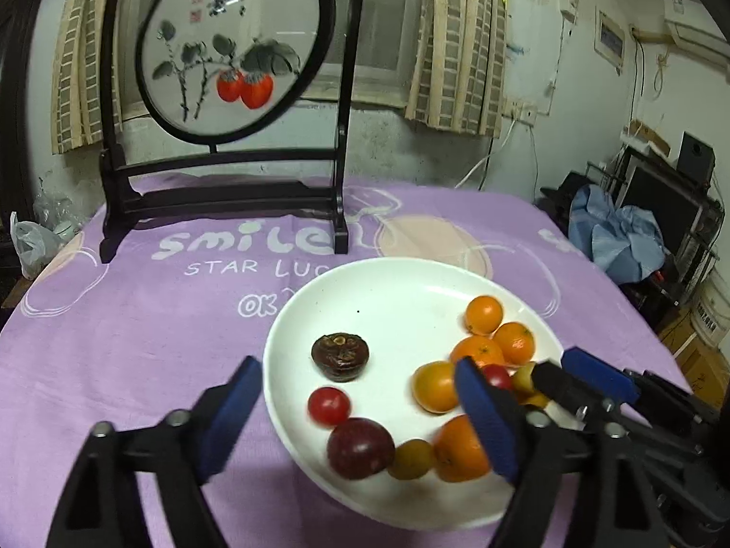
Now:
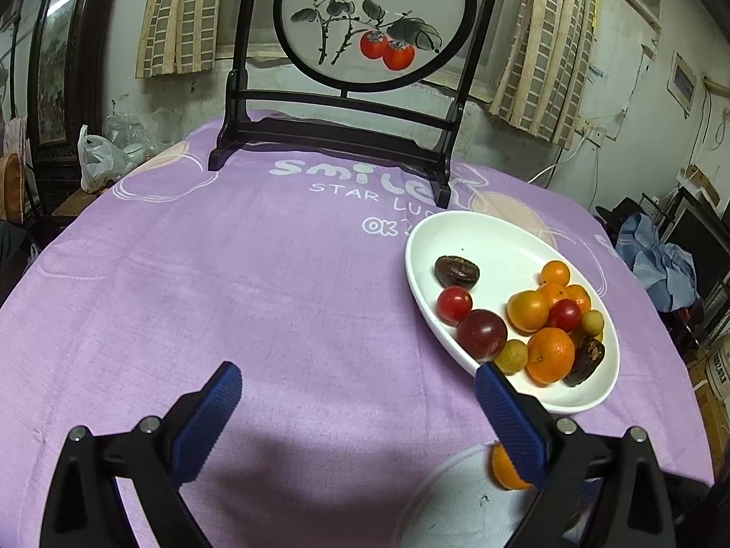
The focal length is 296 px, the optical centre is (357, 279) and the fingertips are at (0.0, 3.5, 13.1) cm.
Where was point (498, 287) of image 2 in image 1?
[409, 347]
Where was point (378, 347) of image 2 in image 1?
[250, 467]
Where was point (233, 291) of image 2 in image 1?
[114, 416]
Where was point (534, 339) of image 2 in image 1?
[440, 437]
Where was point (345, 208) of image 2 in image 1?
[220, 290]
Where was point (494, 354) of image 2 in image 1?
[381, 469]
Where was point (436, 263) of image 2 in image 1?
[312, 349]
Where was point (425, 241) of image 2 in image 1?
[305, 317]
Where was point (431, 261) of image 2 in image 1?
[309, 345]
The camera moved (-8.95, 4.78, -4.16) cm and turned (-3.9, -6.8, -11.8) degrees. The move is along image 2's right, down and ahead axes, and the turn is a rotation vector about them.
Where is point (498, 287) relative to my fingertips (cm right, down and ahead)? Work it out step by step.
Match in image 1: (409, 347)
Lens distortion: too large to triangulate
Depth: about 28.5 cm
Right of the camera: about 14.8 cm
Down from the camera: about 0.8 cm
From the fingertips = (right, down, depth) - fingertips = (14.8, 0.8, 28.5) - (0.0, 3.5, 13.1) = (14.8, -2.7, 15.4) cm
If I closed now, would that point be between the fingertips? no
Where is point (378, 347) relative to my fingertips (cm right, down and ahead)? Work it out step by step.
Match in image 1: (250, 467)
Lens distortion: too large to triangulate
Depth: about 21.2 cm
Right of the camera = (x - centre x) * depth / focal length = (378 - 357) * 21.2 / 296 = 1.5 cm
Down from the camera = (y - centre y) * depth / focal length = (347 - 279) * 21.2 / 296 = 4.9 cm
From the fingertips = (right, down, depth) - fingertips = (1.5, 4.9, 21.2) - (0.0, 3.5, 13.1) = (1.5, 1.4, 8.1) cm
If I closed now, would that point be between the fingertips? no
